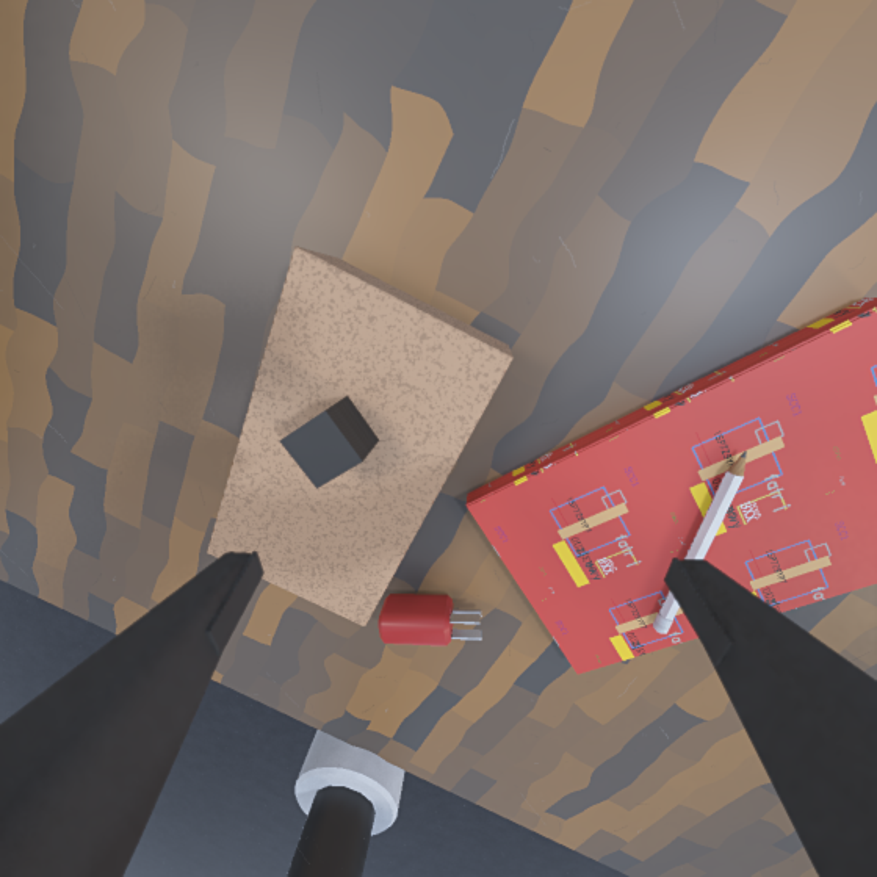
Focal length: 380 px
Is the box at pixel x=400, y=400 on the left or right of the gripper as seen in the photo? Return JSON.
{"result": "left"}
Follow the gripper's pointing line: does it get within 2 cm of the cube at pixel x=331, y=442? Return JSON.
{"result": false}
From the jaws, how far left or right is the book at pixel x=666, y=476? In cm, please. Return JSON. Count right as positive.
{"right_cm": 10.8}
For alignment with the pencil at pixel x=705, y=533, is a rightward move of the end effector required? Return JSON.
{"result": true}
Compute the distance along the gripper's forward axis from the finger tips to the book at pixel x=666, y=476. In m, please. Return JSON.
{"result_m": 0.101}
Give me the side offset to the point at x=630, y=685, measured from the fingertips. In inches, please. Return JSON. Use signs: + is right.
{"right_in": 4.9}
